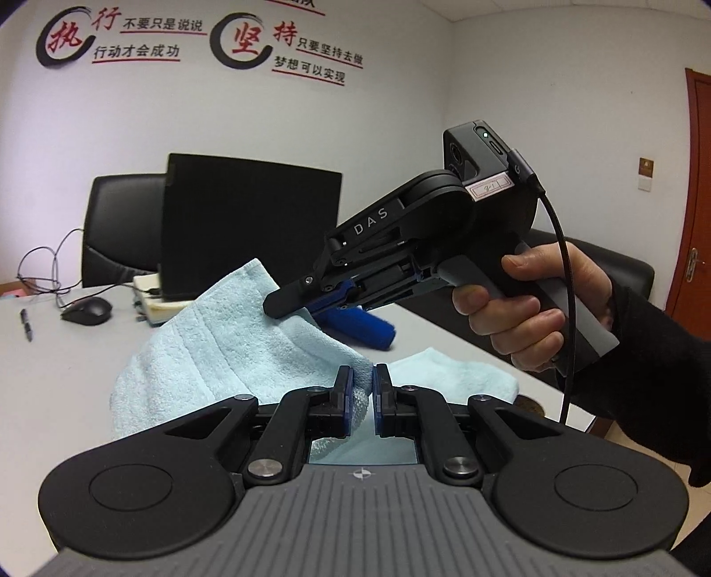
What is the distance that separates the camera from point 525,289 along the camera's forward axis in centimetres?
18.6

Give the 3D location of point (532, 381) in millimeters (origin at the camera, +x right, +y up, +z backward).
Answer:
(215, -115, -381)

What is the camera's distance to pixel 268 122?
1.68m

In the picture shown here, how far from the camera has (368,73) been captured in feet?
6.33

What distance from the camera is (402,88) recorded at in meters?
2.13

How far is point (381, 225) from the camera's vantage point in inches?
6.94

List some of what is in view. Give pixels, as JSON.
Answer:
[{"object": "grey table", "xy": [58, 355]}]

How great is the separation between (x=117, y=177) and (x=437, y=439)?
110.8cm

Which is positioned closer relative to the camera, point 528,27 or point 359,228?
point 359,228

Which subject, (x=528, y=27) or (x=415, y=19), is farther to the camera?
(x=415, y=19)

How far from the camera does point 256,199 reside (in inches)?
19.41

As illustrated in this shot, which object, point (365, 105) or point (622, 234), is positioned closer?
point (622, 234)

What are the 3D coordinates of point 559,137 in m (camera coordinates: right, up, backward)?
(1.287, 1.021, -1.762)

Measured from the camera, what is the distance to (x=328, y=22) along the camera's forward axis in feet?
5.33

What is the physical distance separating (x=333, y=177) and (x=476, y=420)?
1.776 ft

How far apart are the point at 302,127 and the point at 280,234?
1578mm

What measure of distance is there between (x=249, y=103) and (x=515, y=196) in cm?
185.7

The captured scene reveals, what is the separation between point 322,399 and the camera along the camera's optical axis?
0.342ft
